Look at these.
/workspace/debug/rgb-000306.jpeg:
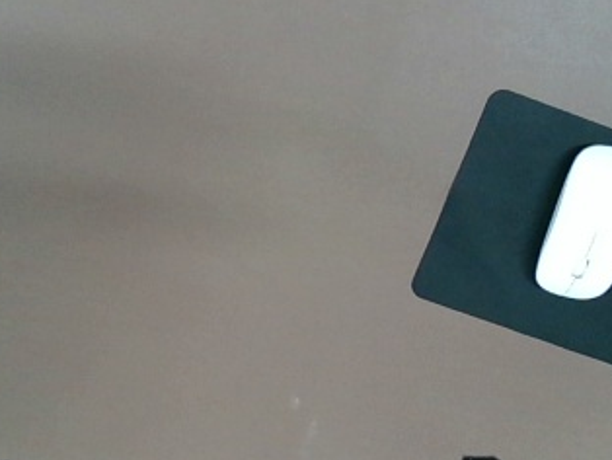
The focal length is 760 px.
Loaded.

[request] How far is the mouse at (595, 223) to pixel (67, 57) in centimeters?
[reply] 38.4 cm
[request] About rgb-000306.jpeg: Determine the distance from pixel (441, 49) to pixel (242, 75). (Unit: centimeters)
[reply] 13.7 cm
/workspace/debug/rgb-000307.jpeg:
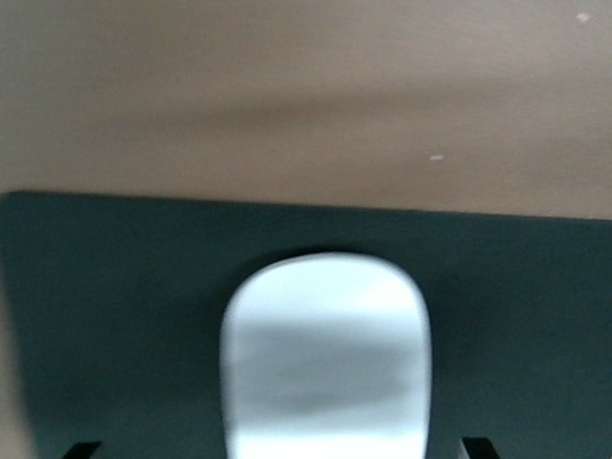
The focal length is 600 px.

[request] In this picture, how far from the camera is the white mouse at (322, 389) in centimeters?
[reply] 17.6 cm
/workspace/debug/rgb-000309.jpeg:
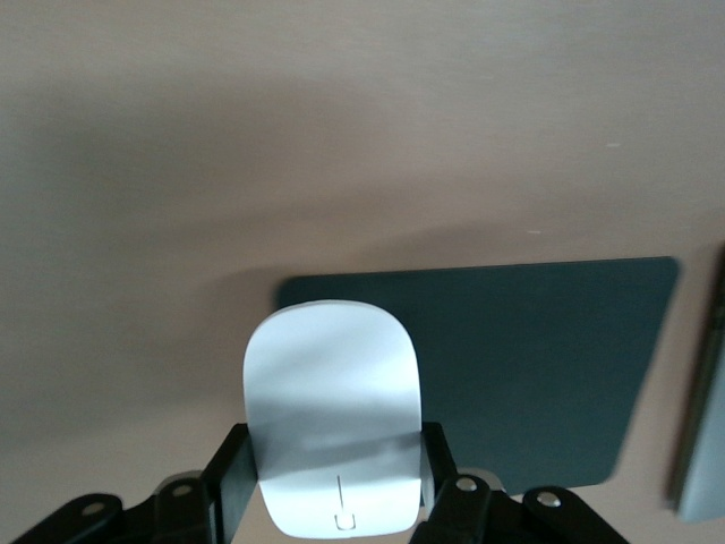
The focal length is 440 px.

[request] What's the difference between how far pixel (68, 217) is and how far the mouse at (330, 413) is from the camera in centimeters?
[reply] 2.5 cm
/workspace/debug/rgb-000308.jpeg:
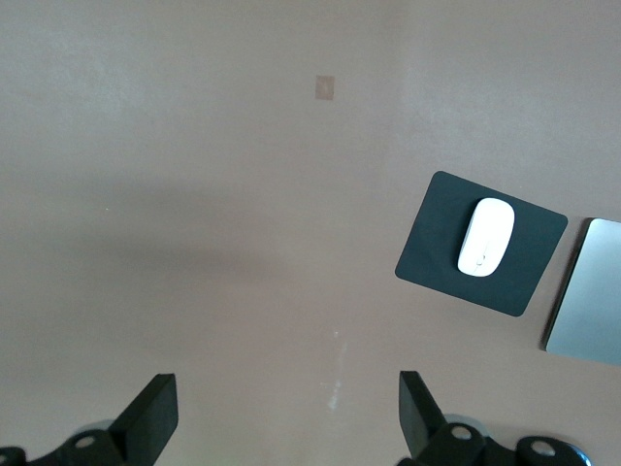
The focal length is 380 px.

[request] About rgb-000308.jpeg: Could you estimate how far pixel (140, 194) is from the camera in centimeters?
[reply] 52.4 cm
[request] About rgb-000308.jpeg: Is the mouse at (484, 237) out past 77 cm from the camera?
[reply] no
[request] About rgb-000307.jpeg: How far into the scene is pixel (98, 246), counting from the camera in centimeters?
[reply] 17.0 cm
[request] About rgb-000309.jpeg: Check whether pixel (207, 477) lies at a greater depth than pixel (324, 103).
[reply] no
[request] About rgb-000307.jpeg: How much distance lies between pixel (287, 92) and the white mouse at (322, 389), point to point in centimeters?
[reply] 8.6 cm
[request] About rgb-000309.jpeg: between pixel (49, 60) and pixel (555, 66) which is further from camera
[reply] pixel (555, 66)
